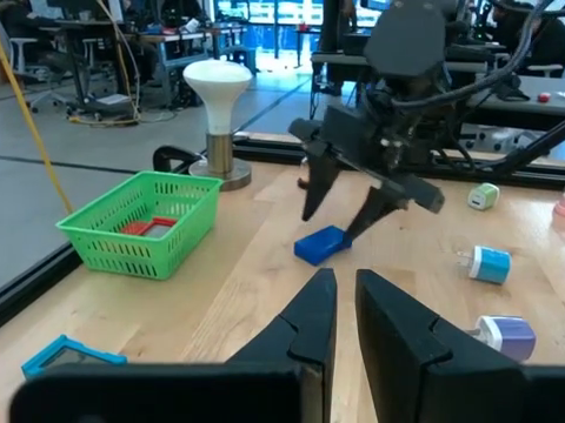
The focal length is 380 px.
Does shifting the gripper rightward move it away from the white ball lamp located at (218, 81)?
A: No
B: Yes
B
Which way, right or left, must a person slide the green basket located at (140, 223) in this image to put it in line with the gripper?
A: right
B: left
A
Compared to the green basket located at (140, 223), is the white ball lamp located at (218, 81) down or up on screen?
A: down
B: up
B
